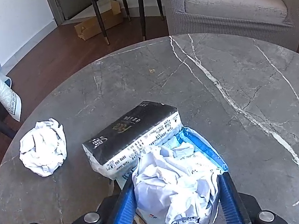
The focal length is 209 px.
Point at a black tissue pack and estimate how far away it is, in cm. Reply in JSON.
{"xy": [133, 137], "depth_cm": 14.0}
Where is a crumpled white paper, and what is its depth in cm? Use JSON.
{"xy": [175, 189], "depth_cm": 9.8}
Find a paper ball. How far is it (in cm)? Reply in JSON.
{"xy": [43, 147], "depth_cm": 15.7}
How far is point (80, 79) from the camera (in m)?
0.26
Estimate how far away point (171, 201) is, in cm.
9.5
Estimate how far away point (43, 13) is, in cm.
163.3
